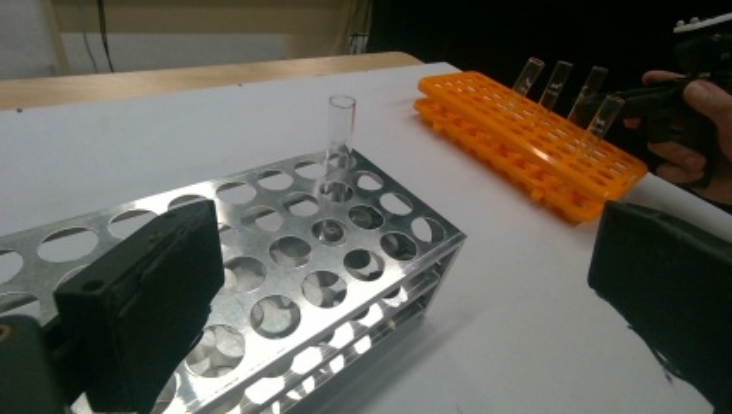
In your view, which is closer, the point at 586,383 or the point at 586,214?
the point at 586,383

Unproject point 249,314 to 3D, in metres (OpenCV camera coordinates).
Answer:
(-0.043, 0.040, 0.138)

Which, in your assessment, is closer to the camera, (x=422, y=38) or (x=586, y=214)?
(x=586, y=214)

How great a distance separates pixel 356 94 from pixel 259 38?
1370 millimetres

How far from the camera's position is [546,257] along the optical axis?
32.0cm

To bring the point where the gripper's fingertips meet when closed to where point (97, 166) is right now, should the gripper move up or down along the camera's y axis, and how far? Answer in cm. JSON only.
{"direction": "up", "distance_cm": 3.3}

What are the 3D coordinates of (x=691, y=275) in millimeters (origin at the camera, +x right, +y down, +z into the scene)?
(59, 12, 67)

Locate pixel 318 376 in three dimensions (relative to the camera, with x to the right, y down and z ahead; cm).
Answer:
(-2.3, 8.2, 18.1)

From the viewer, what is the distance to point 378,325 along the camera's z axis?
0.189 metres

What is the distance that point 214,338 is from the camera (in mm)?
130

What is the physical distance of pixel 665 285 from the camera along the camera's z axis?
0.072 meters

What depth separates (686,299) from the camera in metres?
0.068

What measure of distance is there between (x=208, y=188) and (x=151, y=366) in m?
0.132

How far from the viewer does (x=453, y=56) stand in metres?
1.366

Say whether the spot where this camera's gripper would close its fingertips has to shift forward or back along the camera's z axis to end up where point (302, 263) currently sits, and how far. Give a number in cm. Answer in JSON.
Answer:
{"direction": "forward", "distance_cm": 5.0}

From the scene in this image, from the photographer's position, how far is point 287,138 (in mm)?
373

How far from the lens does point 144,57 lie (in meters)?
1.405

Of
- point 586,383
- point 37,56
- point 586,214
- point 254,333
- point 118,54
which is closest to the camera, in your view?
point 254,333

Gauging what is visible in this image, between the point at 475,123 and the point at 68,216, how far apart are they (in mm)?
364

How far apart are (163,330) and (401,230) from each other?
137 mm

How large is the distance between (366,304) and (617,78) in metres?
1.092

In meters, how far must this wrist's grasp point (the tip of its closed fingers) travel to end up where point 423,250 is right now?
0.079

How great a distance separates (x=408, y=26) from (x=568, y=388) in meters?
1.450

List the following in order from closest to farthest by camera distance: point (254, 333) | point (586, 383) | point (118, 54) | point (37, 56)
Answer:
point (254, 333), point (586, 383), point (118, 54), point (37, 56)

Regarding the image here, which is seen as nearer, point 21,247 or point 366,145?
point 21,247

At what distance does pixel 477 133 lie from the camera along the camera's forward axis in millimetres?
426

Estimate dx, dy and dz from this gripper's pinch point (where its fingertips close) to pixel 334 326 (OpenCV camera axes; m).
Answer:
(-0.022, 0.045, 0.035)
